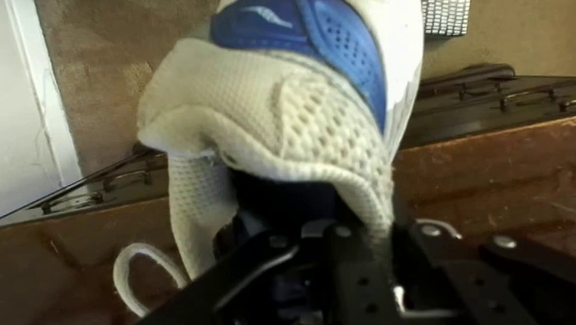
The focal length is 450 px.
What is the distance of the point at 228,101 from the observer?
0.358 ft

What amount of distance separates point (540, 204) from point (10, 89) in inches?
45.01

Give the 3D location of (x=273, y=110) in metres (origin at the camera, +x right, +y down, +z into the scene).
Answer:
(-0.003, -0.013, 0.109)

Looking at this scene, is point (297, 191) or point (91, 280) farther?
point (91, 280)

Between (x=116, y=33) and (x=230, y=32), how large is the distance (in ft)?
3.929

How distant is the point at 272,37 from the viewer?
0.397 feet

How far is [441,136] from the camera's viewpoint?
401 millimetres

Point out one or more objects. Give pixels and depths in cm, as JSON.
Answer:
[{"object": "glossy dark-brown cabinet", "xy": [532, 180], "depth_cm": 39.1}]

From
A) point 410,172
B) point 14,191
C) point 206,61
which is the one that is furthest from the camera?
point 14,191

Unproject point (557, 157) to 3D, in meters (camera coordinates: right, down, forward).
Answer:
(0.231, -0.004, 0.386)

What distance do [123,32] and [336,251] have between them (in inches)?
48.03

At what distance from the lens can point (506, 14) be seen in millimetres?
1129

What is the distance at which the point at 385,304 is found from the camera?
9.1 centimetres

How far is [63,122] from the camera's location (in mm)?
1257

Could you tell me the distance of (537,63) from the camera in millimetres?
1149

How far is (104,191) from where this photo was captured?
2.082 feet

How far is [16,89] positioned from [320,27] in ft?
3.906

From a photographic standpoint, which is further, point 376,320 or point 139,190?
point 139,190
